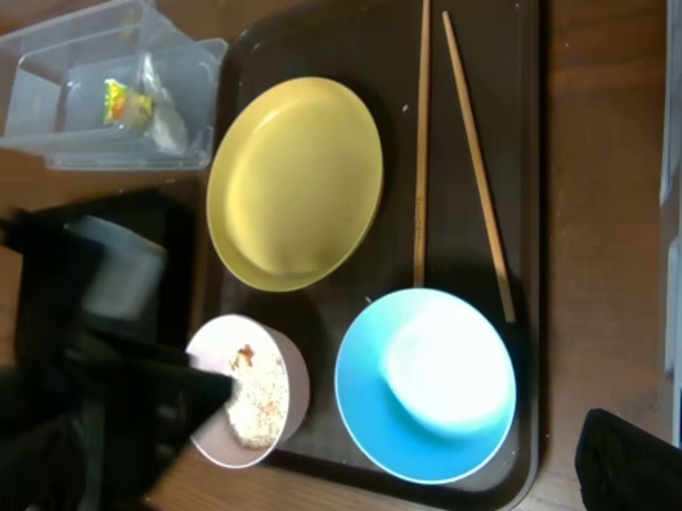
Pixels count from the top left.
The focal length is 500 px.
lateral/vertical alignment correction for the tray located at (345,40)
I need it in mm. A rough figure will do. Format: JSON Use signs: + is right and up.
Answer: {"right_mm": 18, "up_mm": 76}
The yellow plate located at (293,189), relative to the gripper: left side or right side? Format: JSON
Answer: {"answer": "left"}
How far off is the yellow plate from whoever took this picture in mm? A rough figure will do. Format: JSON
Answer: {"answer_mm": 441}
